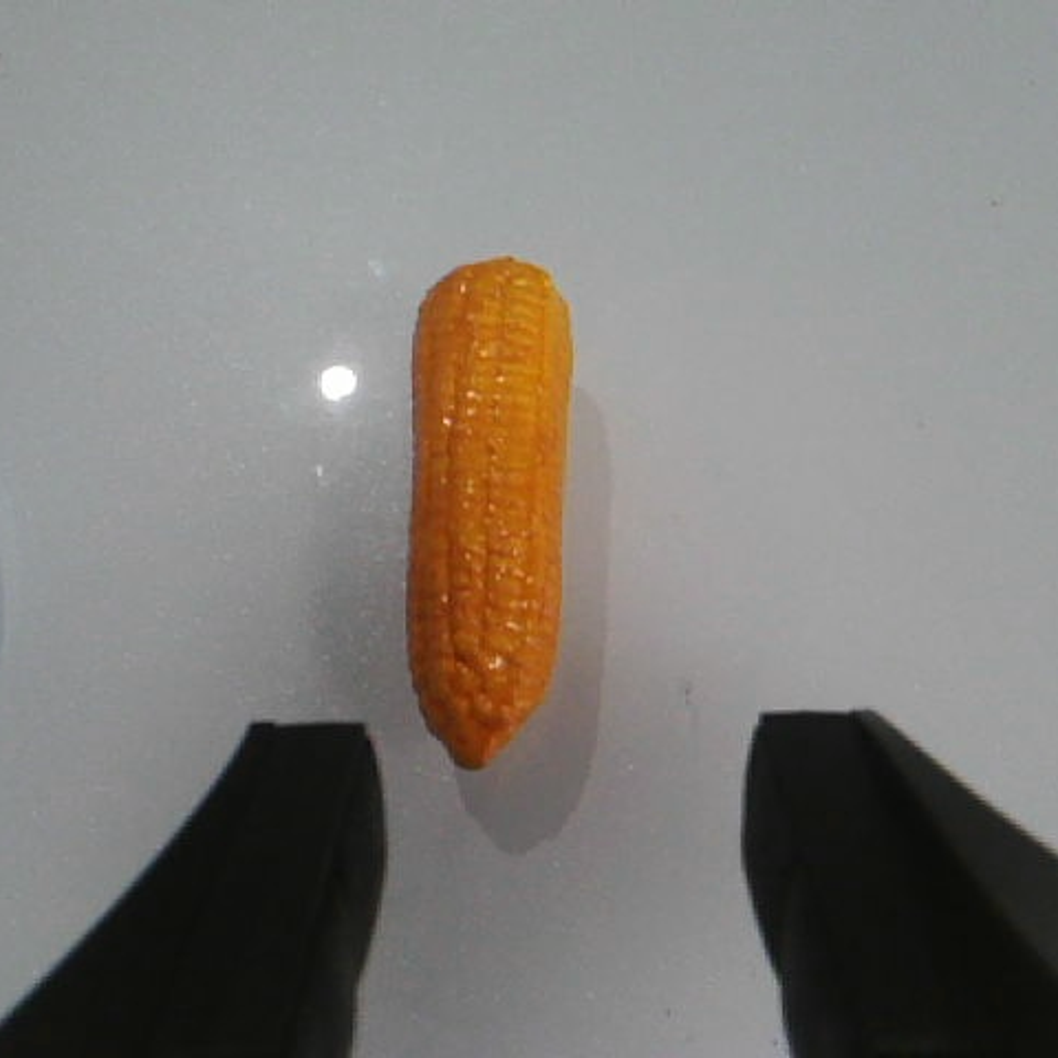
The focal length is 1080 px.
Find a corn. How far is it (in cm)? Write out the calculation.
Position in the image: (492, 351)
Edges: (484, 763), (494, 261)
Size in pixels = √((494 - 484)² + (763 - 261)²) = 502 px
Real size ≈ 13.3 cm
Distance = focal length · real size / size in pixels = 1080 · 13.3 / 502 = 28.6 cm
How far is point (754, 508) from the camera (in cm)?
31.0
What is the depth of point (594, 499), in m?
0.31
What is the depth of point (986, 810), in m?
0.09
